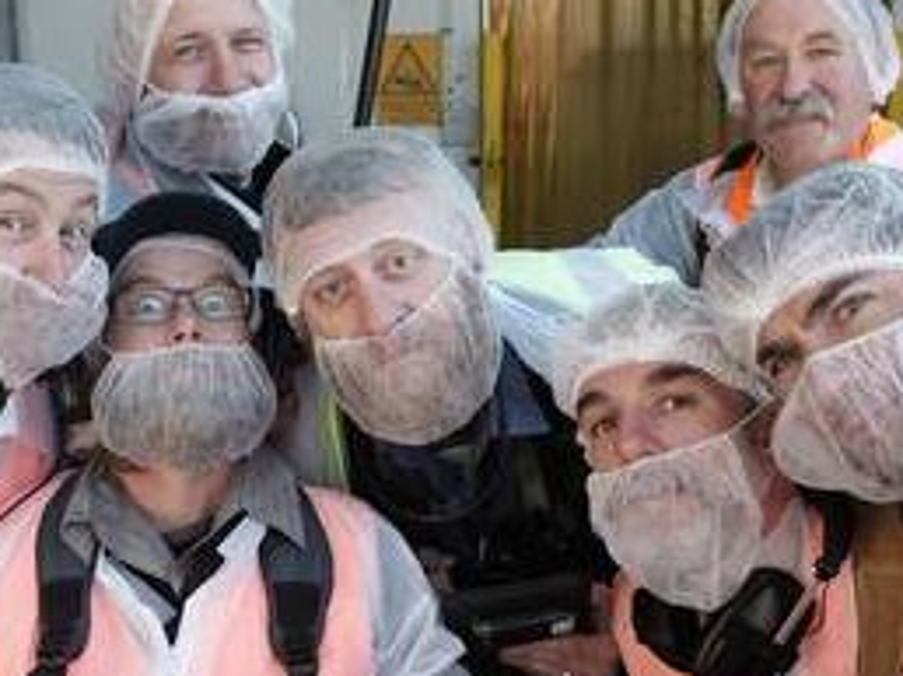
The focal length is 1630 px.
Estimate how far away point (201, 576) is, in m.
1.39
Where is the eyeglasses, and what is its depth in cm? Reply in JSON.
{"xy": [169, 302], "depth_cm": 147.3}
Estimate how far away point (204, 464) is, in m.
1.45
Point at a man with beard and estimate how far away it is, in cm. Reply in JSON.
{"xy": [449, 446], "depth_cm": 159.3}
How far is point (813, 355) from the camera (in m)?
1.26
